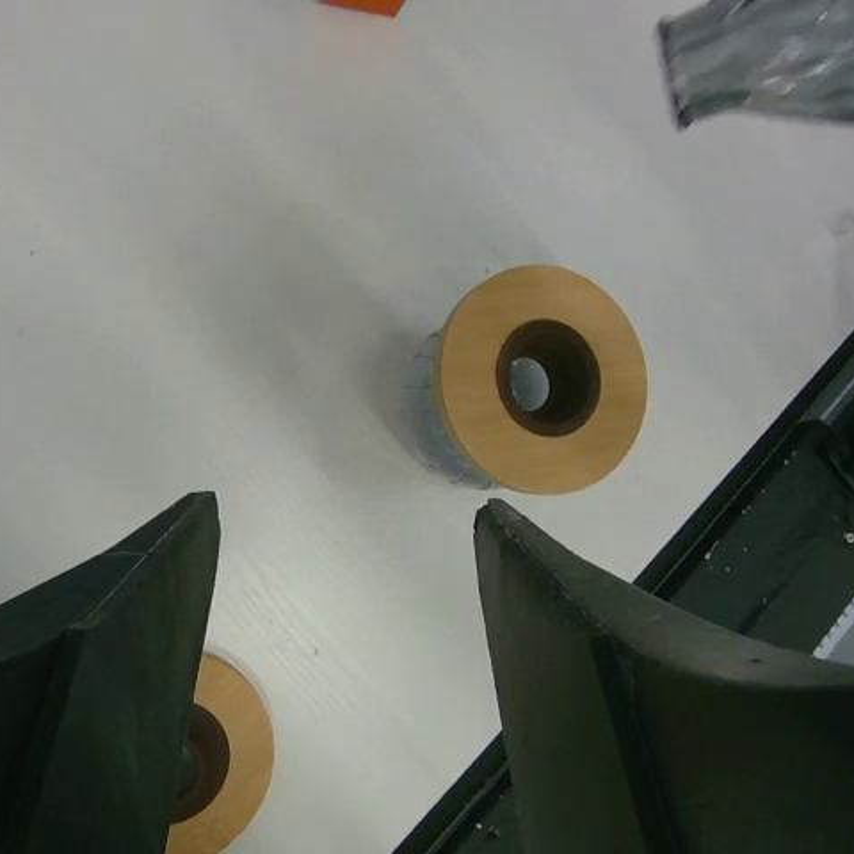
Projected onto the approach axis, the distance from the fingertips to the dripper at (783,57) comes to 11.8 cm.
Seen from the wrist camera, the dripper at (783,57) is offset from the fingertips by 11.9 cm to the right.
